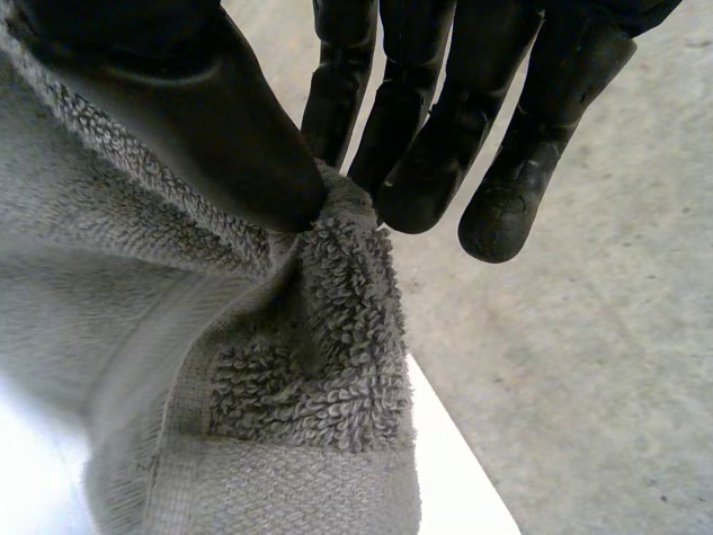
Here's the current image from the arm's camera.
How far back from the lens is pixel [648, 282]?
The camera is 58.5 centimeters from pixel [648, 282].
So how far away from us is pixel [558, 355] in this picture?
Estimated at 65.0 centimeters.
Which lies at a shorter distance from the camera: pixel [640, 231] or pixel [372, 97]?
I'd say pixel [640, 231].
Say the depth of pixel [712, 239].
Looks like 54.7 centimeters.
